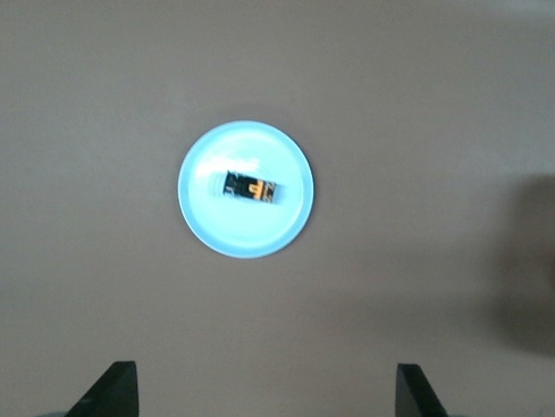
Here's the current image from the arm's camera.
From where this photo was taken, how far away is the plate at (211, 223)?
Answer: about 62.5 cm
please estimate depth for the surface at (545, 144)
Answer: about 60.2 cm
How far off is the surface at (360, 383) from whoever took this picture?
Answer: about 62.2 cm
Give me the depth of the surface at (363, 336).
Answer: about 62.1 cm
